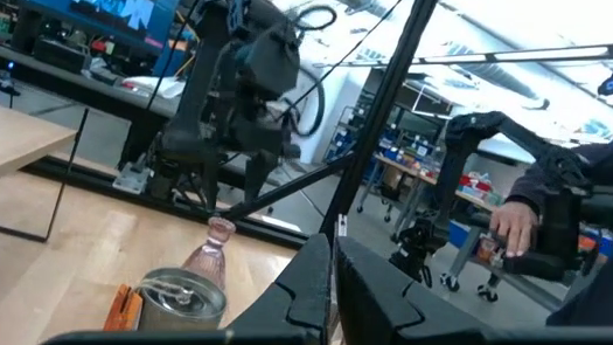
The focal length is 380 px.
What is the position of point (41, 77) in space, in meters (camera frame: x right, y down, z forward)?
(-0.685, -0.244, 0.950)

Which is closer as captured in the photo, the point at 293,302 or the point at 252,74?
the point at 293,302

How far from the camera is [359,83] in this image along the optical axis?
13.107 feet

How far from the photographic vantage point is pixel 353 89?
13.145 feet

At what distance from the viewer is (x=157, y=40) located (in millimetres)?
1392

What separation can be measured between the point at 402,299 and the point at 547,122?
5046 mm

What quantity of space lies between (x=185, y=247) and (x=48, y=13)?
0.746 meters

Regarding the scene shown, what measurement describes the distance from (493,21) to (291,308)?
469.5cm

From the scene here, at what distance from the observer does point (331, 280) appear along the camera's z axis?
0.085 m

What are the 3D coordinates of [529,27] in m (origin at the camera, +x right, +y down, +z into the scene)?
(2.219, -1.442, 3.845)

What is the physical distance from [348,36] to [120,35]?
3.574 m

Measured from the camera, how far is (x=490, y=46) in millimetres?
4173

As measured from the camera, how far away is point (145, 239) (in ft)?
1.893

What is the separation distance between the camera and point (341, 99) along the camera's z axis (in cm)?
402.4

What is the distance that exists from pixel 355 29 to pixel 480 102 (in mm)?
1654

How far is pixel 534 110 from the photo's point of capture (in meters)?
4.312

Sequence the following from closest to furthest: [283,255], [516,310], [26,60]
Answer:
[283,255]
[26,60]
[516,310]

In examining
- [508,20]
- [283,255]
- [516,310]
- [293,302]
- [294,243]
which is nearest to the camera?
[293,302]

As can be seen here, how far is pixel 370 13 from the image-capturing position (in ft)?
14.361

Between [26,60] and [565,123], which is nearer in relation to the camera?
[26,60]

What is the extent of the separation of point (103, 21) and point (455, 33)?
13.094 ft

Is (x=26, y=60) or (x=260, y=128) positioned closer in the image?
(x=260, y=128)

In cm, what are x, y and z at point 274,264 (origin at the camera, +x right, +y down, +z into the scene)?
(-5.8, 16.8, 68.2)
